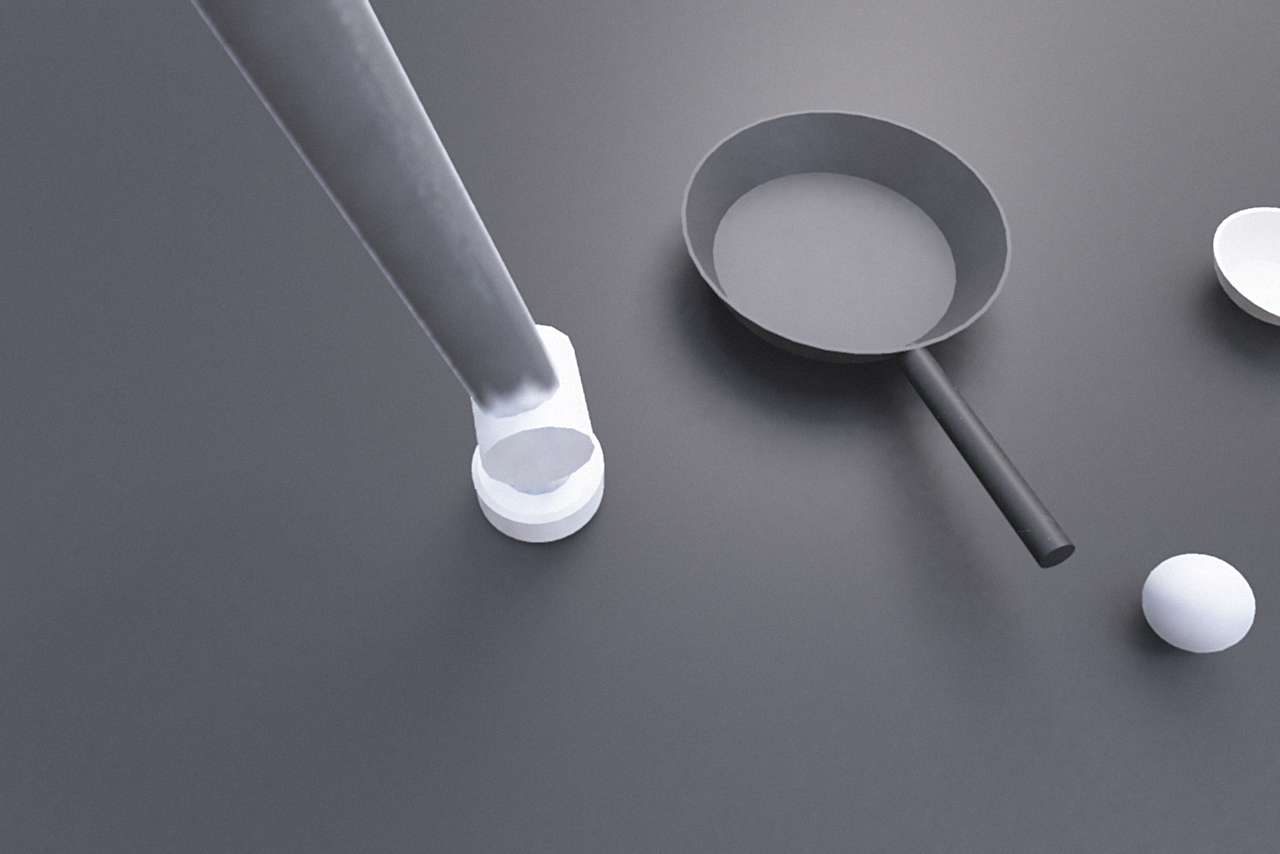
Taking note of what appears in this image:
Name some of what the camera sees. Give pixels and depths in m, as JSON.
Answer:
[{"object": "pan", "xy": [863, 263], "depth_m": 0.706}]

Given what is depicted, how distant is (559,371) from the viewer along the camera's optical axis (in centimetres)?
50.2

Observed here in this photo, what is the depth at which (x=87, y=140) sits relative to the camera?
0.76m

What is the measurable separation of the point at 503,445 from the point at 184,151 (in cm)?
47.1

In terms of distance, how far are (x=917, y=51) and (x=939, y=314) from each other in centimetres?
31.2

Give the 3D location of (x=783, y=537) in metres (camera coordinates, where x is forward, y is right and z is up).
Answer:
(0.589, 0.092, -0.071)

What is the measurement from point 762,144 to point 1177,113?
15.23 inches

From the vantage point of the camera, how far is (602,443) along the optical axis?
62.2 centimetres

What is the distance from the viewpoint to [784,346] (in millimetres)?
652

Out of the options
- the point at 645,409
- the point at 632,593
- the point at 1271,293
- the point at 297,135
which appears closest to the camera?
the point at 297,135

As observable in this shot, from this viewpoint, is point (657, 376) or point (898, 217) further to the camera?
point (898, 217)

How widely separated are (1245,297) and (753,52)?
0.45 m

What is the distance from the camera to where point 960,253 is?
0.70 meters

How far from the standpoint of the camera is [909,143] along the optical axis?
0.73 m

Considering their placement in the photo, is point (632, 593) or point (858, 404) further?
point (858, 404)

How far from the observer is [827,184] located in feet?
2.46

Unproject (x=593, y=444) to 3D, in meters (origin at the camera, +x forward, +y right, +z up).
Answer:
(0.504, -0.025, -0.010)

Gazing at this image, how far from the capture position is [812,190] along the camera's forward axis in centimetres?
74.5
